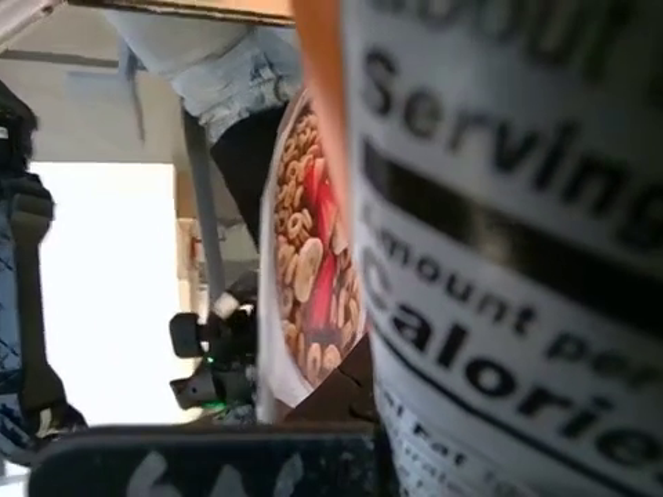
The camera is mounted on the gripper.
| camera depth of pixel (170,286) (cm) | 229 |
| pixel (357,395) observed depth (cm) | 6 |
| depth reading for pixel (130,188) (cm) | 234 |
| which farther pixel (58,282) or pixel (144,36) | pixel (58,282) |
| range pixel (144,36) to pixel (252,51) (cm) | 16 |
